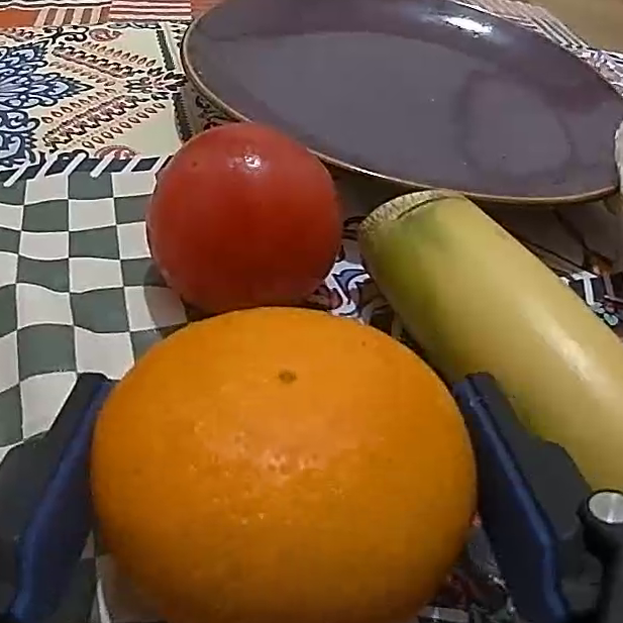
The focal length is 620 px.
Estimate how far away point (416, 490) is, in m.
0.080
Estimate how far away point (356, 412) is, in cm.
8.4
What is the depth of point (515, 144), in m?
0.233
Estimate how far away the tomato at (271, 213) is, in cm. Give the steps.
True span ≈ 4.6 cm
Opposite edges: (147, 227), (340, 206)
Apparent span = √((340 − 147)² + (227 − 206)²) = 194 px
Distance from the camera = focal length × true span / apparent span = 620 × 4.6 / 194 = 14.7 cm
